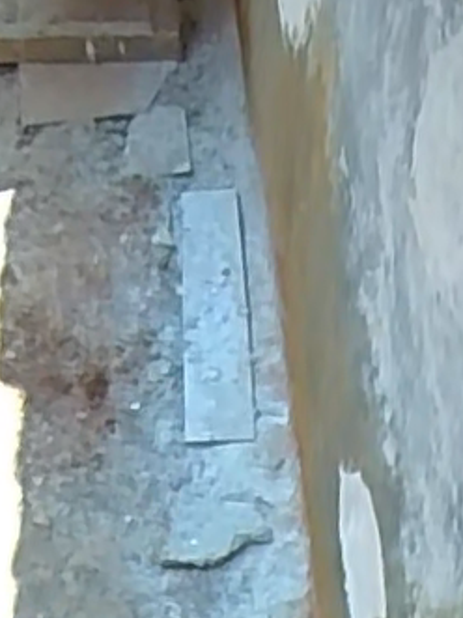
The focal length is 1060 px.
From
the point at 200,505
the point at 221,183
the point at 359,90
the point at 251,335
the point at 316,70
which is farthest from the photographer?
the point at 221,183

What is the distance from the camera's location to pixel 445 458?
2.974 feet

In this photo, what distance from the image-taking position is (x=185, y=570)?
158.9cm

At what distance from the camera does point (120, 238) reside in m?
1.940

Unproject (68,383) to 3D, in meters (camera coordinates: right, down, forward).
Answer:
(-0.276, 0.125, 1.788)

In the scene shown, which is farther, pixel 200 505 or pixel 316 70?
pixel 200 505

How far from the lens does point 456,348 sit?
867mm

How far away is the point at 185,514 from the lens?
5.338 feet

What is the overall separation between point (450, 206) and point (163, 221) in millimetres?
1098

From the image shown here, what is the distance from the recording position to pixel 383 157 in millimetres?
1115

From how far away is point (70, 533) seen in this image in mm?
1638

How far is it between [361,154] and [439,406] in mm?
390

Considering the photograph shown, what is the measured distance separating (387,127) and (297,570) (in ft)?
2.396

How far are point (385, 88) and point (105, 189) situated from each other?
0.971 meters

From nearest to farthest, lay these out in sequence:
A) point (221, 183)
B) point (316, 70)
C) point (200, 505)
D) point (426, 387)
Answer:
point (426, 387) → point (316, 70) → point (200, 505) → point (221, 183)

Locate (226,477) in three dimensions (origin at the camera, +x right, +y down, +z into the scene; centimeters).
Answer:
(-0.6, 26.3, 166.1)

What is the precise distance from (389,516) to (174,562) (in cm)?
60.4

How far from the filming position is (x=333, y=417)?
4.467ft

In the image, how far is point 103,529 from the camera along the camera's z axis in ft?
5.360

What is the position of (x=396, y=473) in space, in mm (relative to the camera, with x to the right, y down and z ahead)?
(160, 159, 1038)

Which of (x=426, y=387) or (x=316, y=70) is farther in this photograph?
(x=316, y=70)

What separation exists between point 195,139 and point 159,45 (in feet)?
0.777

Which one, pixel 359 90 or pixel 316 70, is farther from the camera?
pixel 316 70
